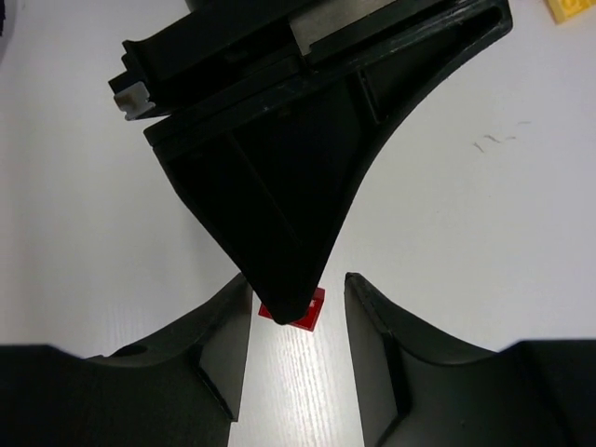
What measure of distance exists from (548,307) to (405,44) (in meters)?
0.365

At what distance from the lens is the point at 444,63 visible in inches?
3.58

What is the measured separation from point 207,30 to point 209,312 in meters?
0.071

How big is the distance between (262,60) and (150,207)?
262 mm

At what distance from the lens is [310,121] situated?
0.106 metres

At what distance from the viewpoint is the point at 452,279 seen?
0.348m

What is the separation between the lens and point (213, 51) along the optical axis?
86 millimetres

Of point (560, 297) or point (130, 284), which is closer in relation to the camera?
point (130, 284)

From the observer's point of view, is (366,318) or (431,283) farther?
(431,283)

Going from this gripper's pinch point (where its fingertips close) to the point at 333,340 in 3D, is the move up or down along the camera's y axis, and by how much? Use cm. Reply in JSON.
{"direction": "down", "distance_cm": 8.1}

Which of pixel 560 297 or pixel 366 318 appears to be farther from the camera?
pixel 560 297

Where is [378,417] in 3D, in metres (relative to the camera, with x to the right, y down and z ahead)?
(0.018, 0.046, 0.088)

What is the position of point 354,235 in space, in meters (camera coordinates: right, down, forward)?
(0.046, 0.007, 0.342)

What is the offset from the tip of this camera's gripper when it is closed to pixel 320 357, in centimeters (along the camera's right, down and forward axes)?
(1.7, 9.5, 18.3)

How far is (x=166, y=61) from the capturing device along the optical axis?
0.087 meters

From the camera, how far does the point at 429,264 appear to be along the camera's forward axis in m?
0.347

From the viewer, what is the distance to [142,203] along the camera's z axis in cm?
32.6

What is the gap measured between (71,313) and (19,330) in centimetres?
4.4

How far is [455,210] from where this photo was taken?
0.353 meters

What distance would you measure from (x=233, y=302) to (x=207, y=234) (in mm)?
231

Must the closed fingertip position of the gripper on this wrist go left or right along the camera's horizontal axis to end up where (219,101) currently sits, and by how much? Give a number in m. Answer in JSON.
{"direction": "left", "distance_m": 0.020}

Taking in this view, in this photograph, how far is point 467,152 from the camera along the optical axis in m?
0.359

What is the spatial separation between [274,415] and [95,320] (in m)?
0.178

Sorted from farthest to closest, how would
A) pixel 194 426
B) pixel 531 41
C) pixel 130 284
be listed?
pixel 531 41 > pixel 130 284 > pixel 194 426

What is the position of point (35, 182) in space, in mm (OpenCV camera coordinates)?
(-236, -40, 318)

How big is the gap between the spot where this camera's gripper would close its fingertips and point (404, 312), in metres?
0.056

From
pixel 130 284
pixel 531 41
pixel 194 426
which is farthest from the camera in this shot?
pixel 531 41
